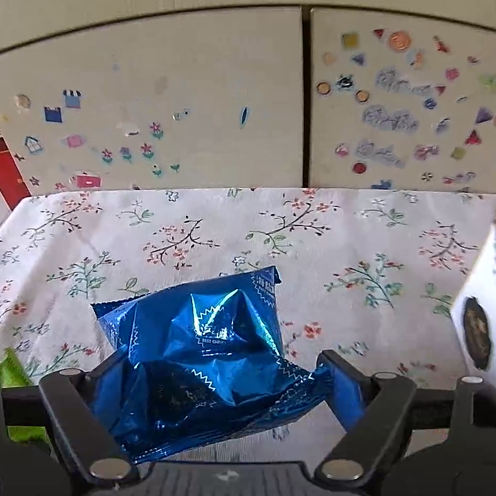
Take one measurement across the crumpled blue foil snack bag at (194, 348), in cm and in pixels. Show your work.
Physical size ≈ 5.7 cm
Opposite edges: (177, 285), (220, 442)
Size in the image = sqrt((220 - 177)^2 + (442 - 285)^2) = 163 px
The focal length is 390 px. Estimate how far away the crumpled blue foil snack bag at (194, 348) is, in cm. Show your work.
Depth = focal length * physical size / size in the image = 390 * 5.7 / 163 = 13.6 cm
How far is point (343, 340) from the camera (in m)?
0.211
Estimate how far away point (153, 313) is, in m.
0.136
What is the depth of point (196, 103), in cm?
26.5
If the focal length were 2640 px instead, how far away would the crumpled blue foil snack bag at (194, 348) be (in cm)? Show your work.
Depth = focal length * physical size / size in the image = 2640 * 5.7 / 163 = 92.3 cm
